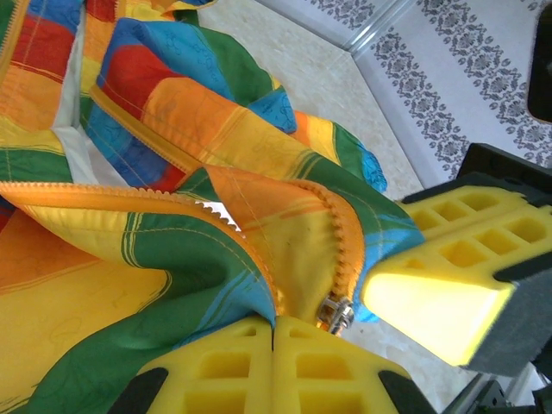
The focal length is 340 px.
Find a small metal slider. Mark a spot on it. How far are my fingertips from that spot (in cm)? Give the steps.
Where the fingertips would meet: pixel (273, 333), depth ≈ 9.4 cm
Small metal slider: pixel (336, 314), depth ≈ 9.8 cm
Ahead = object depth - fingertip depth = 9.8 - 9.4 = 0.4 cm
Right of the fingertips ≈ 1.8 cm
Down from the fingertips ≈ -0.4 cm
Straight-line distance = √(ahead² + right² + down²) = √(0.4² + 1.8² + (-0.4)²) = 1.9 cm
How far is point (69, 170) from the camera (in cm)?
20.3
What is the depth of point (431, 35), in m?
0.742
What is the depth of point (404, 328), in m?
0.107
